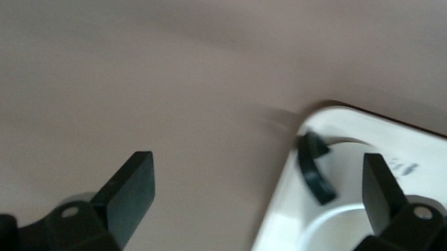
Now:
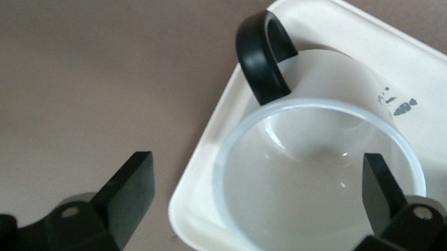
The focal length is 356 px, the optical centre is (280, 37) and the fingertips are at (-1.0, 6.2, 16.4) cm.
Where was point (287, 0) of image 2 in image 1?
[317, 114]
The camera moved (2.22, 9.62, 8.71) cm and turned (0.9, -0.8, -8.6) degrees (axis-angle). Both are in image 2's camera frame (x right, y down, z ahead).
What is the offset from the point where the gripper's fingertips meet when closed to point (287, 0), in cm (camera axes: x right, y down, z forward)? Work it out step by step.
Same point in image 1: (317, 114)
Lens distortion: small
Corrected for the turn = (317, 114) rotated by (-0.9, 0.8, 8.6) degrees = (310, 125)
Disparity in y = 125 - 0 = 125 px
Pixels from centre = 125 - 37 = 88 px
Depth = (focal length * move down - pixels from centre * move ahead) / disparity = (356 * 9.62 - 88 * 8.71) / 125 = (3424.72 - 766.48) / 125 = 2658.24 / 125 = 21.3 cm
Right of the camera = (x - centre x) * depth / focal length = (287 - 280) * 21.3 / 356 = 0.4 cm
Down from the camera = (y - centre y) * depth / focal length = (0 - 37) * 21.3 / 356 = -2.2 cm
From the fingertips = (right, down, depth) - fingertips = (0.4, -2.2, 21.3) - (-1.0, 6.2, 16.4) = (1.4, -8.4, 4.9) cm
Would the fingertips close on that exact spot? no
